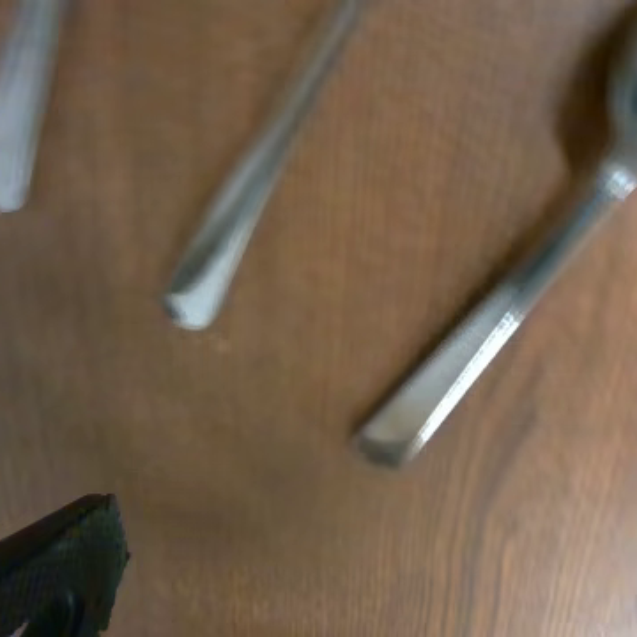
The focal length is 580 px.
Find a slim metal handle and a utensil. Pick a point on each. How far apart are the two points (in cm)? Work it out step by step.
Slim metal handle: at (404, 423), depth ≈ 19.4 cm
Utensil: at (6, 138), depth ≈ 17.7 cm
Offset across the image ≈ 15.5 cm
Depth offset = 19.4 − 17.7 = 1.7 cm
Distance = √(offset across the image² + depth offset²) = √(15.5² + 1.7²) = 15.6 cm
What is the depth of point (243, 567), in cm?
22.4
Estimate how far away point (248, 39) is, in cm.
16.0
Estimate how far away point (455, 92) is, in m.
0.158
